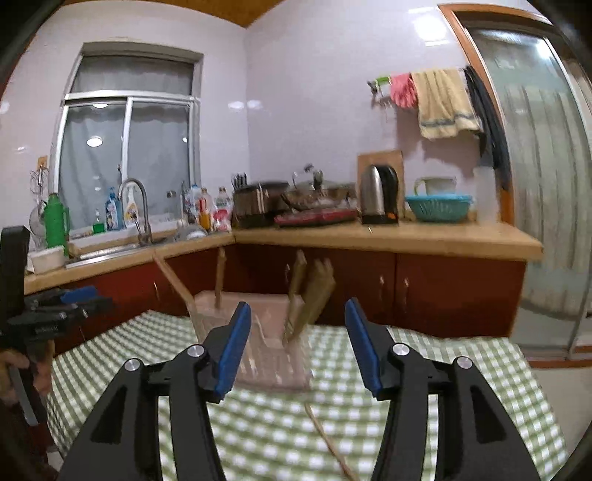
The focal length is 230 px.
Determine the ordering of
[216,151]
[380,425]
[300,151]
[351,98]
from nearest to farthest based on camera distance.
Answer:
1. [380,425]
2. [351,98]
3. [300,151]
4. [216,151]

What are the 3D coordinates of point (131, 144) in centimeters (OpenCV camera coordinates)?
(-116.7, -74.5, 115.0)

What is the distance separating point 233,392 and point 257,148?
5.554 feet

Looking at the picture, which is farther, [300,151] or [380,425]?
[300,151]

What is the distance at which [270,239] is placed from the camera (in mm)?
864

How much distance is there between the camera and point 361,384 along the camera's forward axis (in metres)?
0.306

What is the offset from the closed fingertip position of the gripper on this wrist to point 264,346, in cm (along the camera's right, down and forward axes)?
(-4.5, 9.3, 15.7)

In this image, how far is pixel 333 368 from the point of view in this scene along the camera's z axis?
0.359 m

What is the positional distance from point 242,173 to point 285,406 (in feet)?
5.549

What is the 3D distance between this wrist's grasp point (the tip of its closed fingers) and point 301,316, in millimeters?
123

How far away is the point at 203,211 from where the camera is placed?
1.275 metres

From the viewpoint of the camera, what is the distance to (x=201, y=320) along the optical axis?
31.1 cm

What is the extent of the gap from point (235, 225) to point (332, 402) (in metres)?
1.169

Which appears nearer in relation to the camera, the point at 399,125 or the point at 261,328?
the point at 261,328

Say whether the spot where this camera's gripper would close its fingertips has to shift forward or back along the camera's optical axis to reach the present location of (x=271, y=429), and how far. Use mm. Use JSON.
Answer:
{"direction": "forward", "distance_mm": 104}

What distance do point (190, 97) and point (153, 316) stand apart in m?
1.646

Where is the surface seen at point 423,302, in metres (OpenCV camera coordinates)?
(0.336, 0.141, 0.531)

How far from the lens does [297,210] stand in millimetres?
1010

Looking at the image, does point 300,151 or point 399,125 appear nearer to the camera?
point 399,125

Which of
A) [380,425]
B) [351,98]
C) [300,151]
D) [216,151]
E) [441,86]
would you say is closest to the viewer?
[380,425]

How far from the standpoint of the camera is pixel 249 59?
1.509 metres

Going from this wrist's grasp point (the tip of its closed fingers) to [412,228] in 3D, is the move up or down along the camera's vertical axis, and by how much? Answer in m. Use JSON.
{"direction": "up", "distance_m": 0.107}

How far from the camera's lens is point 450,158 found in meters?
0.817

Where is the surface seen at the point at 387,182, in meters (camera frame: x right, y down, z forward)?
(0.314, -0.237, 0.731)

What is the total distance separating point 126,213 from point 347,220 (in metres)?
1.270

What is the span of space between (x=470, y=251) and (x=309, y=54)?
1575 millimetres

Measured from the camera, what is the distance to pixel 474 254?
1.335ft
